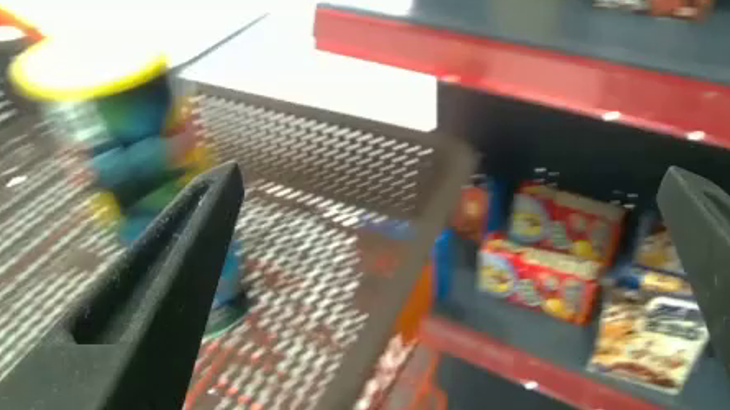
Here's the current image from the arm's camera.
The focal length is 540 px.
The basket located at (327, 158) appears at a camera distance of 470 millimeters.
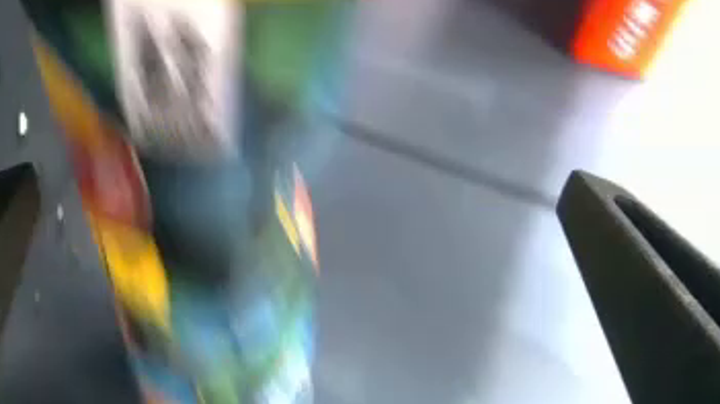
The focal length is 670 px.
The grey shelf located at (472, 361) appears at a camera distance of 265 millimeters.
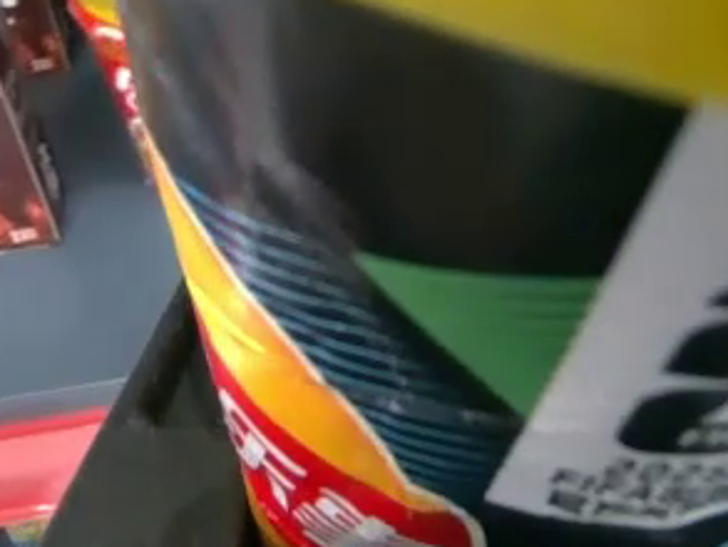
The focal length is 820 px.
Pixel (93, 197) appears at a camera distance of 395 millimeters.
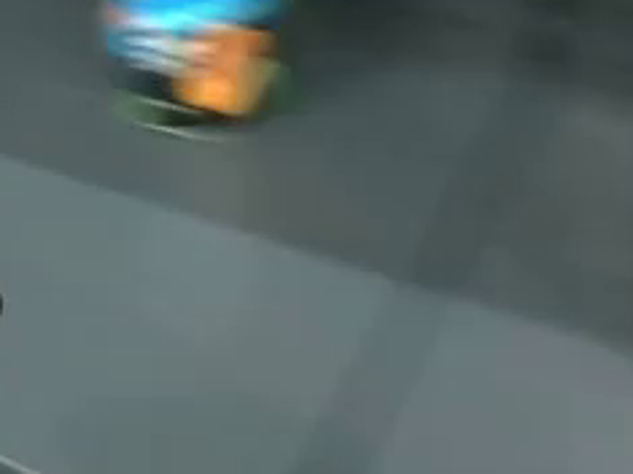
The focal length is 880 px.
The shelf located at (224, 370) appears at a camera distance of 274 millimeters.
